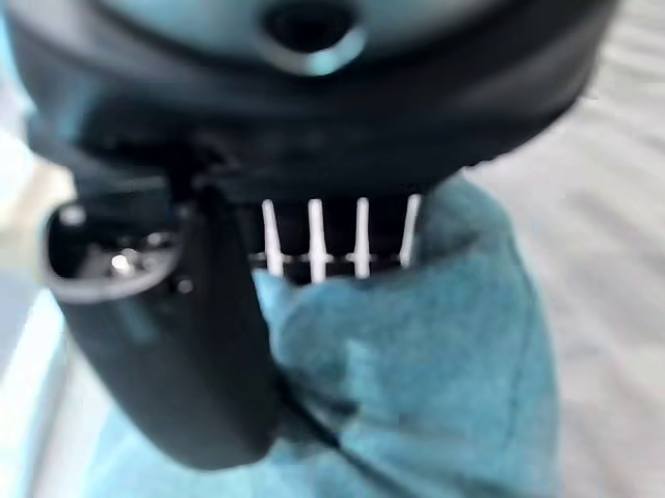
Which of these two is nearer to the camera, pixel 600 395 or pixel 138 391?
pixel 138 391

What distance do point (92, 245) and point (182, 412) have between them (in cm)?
4.0

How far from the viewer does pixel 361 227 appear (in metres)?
0.12

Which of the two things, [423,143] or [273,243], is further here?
[273,243]

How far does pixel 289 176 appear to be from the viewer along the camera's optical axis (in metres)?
0.07

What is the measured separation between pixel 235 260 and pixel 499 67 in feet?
0.20

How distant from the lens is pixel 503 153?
6.5 cm

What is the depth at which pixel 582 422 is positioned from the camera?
22.7cm

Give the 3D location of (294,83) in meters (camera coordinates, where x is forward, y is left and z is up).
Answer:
(0.050, 0.006, 0.028)

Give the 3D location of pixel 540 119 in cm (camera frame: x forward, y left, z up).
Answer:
(6.0, -4.0, 2.7)

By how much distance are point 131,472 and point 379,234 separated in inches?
5.84

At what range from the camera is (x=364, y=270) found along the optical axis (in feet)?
0.42

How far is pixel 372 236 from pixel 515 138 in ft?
0.22

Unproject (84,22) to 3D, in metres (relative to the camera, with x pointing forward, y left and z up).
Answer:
(0.042, 0.033, 0.032)

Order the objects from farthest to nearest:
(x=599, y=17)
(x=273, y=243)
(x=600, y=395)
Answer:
(x=600, y=395) > (x=273, y=243) > (x=599, y=17)

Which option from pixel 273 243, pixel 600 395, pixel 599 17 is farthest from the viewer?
pixel 600 395

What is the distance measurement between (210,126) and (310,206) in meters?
0.05

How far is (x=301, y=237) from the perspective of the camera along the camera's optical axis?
0.12m

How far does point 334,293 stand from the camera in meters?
0.13

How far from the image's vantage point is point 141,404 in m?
0.07

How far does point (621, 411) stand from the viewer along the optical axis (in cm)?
22.6
